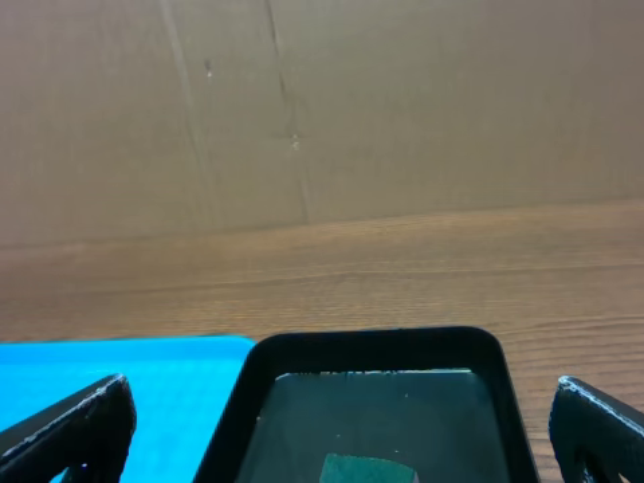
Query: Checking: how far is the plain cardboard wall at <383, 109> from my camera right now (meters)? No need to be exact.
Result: I'd estimate 0.57 meters.
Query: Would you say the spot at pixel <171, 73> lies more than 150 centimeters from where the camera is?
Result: No
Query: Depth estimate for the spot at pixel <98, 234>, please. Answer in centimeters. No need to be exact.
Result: Maybe 74 centimeters.
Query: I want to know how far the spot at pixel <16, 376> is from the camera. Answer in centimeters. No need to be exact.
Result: Around 44 centimeters.
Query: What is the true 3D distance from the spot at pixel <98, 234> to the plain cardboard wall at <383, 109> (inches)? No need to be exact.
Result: 20 inches or so.
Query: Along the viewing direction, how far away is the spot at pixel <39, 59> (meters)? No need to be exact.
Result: It's roughly 0.63 meters from the lens.
